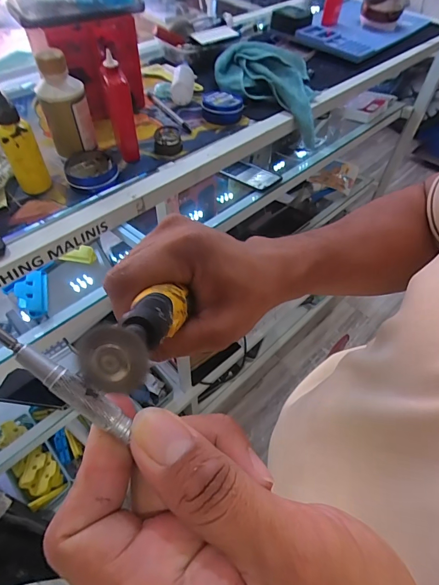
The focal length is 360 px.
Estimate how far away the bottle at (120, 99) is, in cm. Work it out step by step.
Endpoints: (109, 49), (128, 163)
True size ≈ 14.2 cm
Apparent size = √((128 − 109)² + (163 − 49)²) = 116 px
Depth = focal length × true size ÷ apparent size = 360 × 14.2 ÷ 116 = 44.1 cm
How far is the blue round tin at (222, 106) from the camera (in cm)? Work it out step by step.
Endpoints: (201, 107), (243, 107)
True size ≈ 6.6 cm
Apparent size = 243 − 201 = 42 px
Depth = focal length × true size ÷ apparent size = 360 × 6.6 ÷ 42 = 56.6 cm
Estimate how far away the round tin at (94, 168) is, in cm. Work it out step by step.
Endpoints: (64, 170), (118, 170)
True size ≈ 6.8 cm
Apparent size = 118 − 64 = 54 px
Depth = focal length × true size ÷ apparent size = 360 × 6.8 ÷ 54 = 45.3 cm
